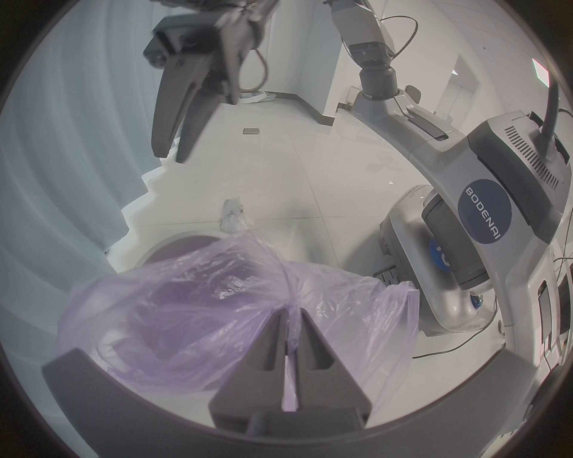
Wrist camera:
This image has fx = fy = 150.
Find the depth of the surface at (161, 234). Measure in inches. 18.7 in
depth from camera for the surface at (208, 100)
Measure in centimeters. 9.7 cm
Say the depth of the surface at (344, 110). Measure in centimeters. 198.9 cm
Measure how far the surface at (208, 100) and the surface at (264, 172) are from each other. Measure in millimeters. 635 mm
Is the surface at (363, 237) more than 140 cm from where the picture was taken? No
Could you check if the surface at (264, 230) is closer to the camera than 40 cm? No
